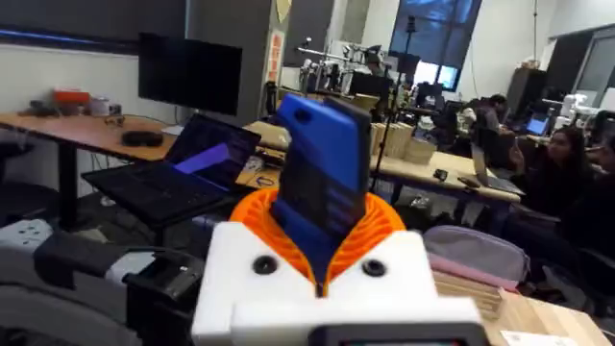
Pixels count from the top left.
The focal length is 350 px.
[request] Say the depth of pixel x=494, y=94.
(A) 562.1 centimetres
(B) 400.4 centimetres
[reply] A
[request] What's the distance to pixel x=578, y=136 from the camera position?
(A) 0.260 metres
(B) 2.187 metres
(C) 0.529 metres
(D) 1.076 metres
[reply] B
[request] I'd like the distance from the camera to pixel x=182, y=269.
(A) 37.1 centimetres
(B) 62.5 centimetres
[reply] A
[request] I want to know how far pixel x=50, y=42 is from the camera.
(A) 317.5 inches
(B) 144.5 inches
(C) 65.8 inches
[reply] C
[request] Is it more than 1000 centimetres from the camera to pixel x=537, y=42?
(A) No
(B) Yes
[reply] A
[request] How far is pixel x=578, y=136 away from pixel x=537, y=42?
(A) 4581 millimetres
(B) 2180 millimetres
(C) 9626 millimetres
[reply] A
